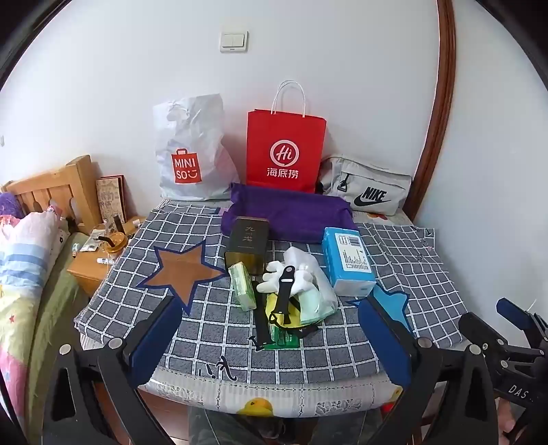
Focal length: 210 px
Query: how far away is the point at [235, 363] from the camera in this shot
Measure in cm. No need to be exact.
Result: ~28 cm
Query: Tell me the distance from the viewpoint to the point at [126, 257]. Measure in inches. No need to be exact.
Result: ~16 in
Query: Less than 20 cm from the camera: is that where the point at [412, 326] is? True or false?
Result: False
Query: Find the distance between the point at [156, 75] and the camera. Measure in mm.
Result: ~489 mm
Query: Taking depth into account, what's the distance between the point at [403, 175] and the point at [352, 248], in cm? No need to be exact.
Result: ~44 cm
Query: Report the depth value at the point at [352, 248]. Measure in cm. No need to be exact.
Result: ~43 cm
